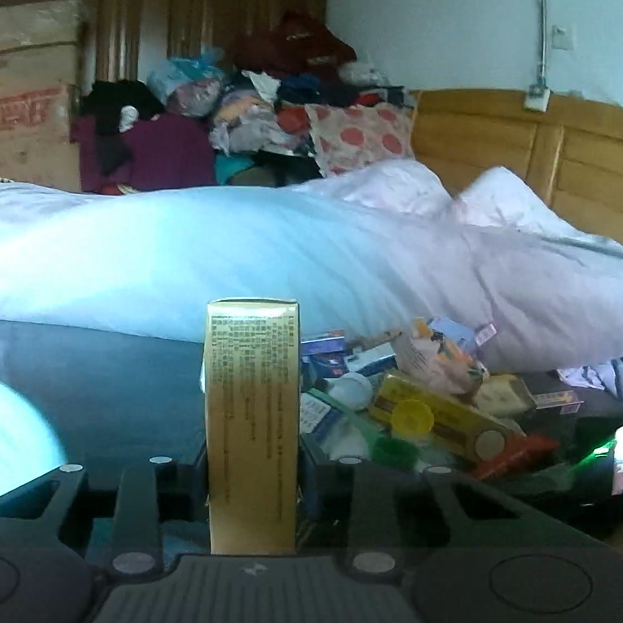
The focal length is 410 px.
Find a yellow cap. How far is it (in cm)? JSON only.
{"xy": [411, 415], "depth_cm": 30.8}
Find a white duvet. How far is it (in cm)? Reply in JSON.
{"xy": [140, 263], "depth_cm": 54.5}
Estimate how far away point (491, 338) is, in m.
0.47
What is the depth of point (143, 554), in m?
0.06
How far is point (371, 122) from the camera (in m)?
1.34
